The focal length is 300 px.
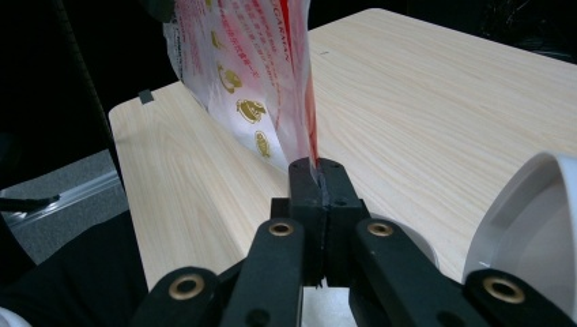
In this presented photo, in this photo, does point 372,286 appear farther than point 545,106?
No

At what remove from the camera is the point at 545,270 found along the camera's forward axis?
10.9 centimetres

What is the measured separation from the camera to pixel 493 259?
0.13m

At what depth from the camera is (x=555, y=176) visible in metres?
0.09

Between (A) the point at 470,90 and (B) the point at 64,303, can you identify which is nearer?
(B) the point at 64,303

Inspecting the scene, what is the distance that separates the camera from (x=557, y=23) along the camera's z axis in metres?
1.46

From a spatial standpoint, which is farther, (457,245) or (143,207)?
(143,207)

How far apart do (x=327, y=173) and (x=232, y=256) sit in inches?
8.02

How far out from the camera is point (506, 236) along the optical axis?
12.3 cm

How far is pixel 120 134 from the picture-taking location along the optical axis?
0.44m

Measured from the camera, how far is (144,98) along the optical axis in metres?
0.51

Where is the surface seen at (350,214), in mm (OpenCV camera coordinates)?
(17, 14, 79)

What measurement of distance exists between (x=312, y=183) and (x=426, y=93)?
379mm

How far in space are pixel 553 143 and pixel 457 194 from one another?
0.13 m

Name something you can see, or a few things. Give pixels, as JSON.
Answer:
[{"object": "red-and-clear plastic snack bag", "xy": [252, 75]}]

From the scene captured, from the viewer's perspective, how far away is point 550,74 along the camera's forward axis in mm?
401

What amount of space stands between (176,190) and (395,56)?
1.317 ft

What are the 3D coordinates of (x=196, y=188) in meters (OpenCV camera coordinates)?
(-0.105, 0.029, 0.340)
